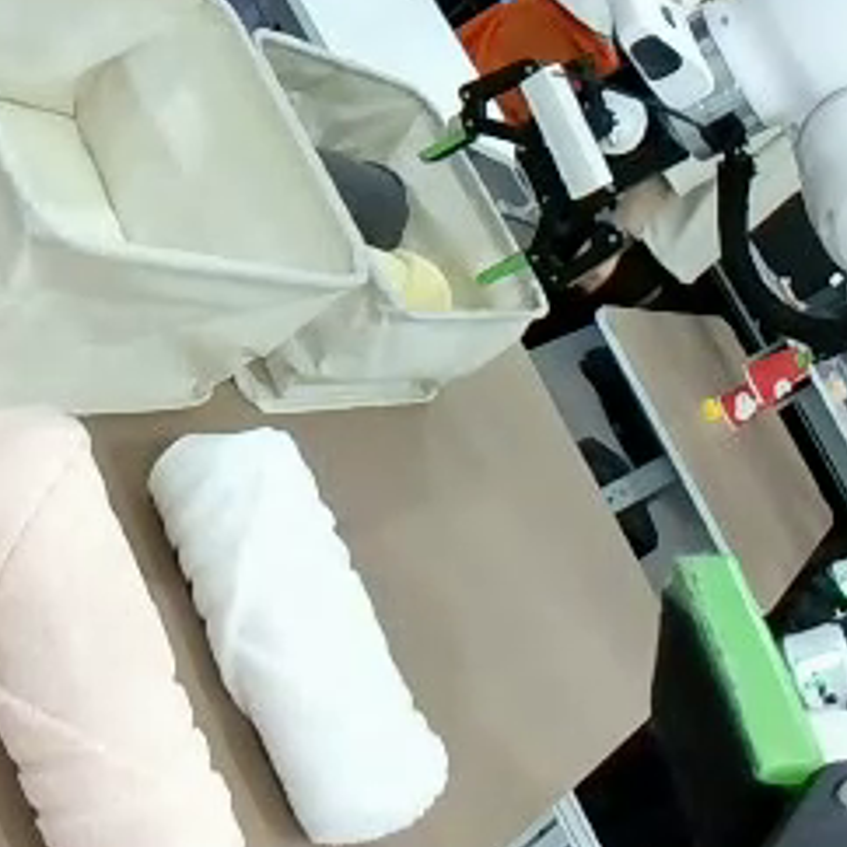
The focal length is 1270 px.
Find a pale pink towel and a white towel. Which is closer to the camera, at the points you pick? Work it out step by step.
Pale pink towel: at (78, 666), depth ≈ 45.3 cm
White towel: at (295, 628), depth ≈ 57.9 cm
Comparison: 45.3 < 57.9
Closer: pale pink towel
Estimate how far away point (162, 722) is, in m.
0.456
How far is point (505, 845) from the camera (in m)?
0.714
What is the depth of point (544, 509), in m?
1.076
